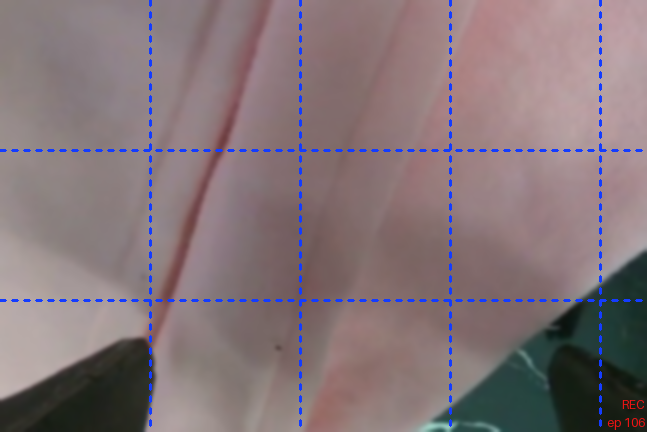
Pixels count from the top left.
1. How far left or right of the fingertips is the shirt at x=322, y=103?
0.4 cm to the left
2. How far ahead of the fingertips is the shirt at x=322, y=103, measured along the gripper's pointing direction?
1.5 cm
